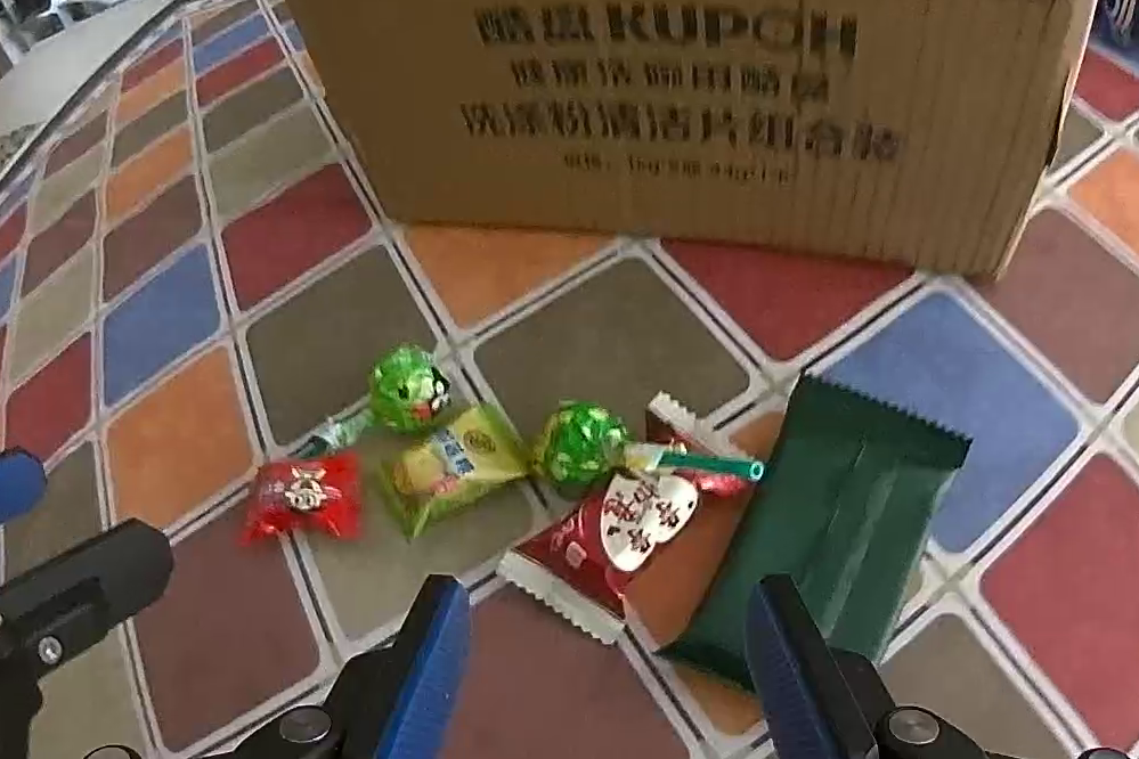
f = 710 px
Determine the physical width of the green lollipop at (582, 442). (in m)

The green lollipop at (582, 442): about 0.022 meters.

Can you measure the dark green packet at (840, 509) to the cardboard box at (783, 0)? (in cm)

approx 12.6 centimeters

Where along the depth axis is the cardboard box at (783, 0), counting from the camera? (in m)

0.146 meters, roughly.

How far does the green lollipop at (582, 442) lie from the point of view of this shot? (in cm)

About 17.7 centimeters from the camera.

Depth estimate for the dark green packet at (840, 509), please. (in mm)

About 168 millimeters.

